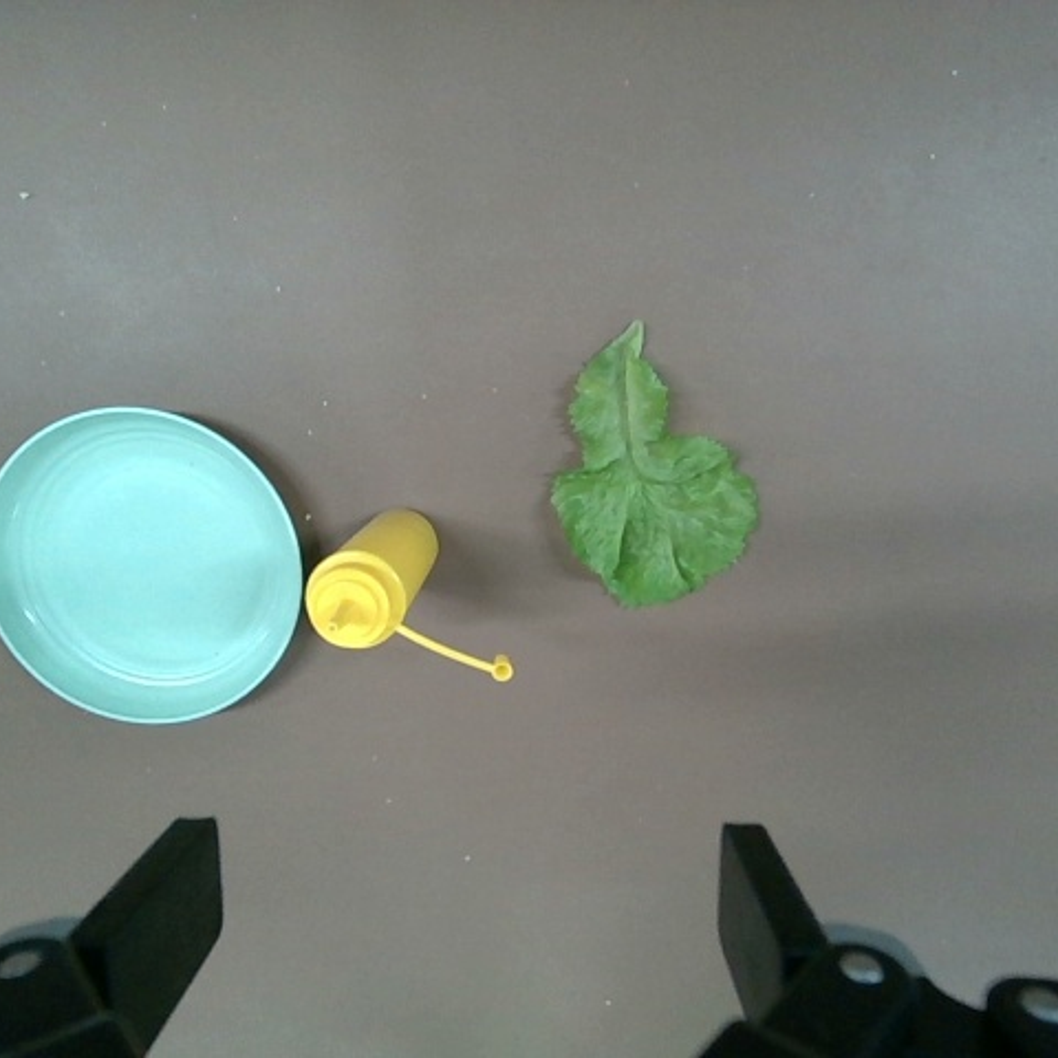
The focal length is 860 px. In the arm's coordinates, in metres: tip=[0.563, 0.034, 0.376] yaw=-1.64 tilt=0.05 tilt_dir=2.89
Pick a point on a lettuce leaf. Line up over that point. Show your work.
Lettuce leaf: at (651, 483)
Spot straight below the gripper: (517, 527)
Error right in the image: about 0.082 m
Error up in the image: about 0.027 m
Image right, in the arm's axes = (cos(yaw), sin(yaw)) = (cos(-1.64), sin(-1.64)) = (-0.069, -0.998)
Image up, in the arm's axes = (-sin(yaw), cos(yaw)) = (0.998, -0.069)
Move = error right * image right + error up * image up = 0.082 * (-0.069, -0.998) + 0.027 * (0.998, -0.069) = (0.021, -0.084) m
Goal = tip + move = (0.563, 0.034) + (0.021, -0.084) = (0.584, -0.050) m
Distance to move = sqrt(0.021^2 + (-0.084)^2) = 0.087 m
Already lined up (within 0.02 m)? 0.087 >= 0.02, so no
